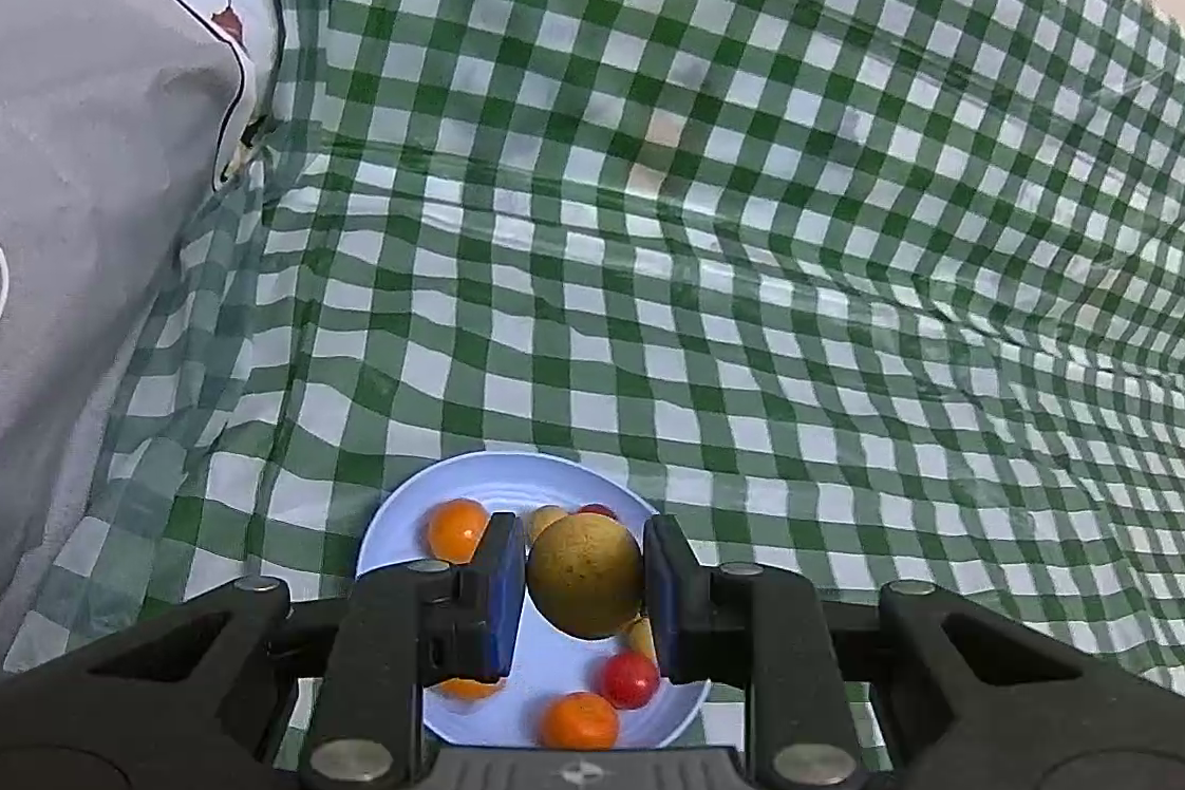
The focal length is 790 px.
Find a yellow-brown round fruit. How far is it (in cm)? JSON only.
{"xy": [583, 568], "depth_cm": 13.0}
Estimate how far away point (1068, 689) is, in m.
0.063
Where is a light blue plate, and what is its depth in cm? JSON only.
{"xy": [553, 663], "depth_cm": 38.4}
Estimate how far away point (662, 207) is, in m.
0.735
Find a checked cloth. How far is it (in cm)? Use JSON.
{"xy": [700, 144], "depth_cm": 71.0}
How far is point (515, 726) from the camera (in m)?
0.349
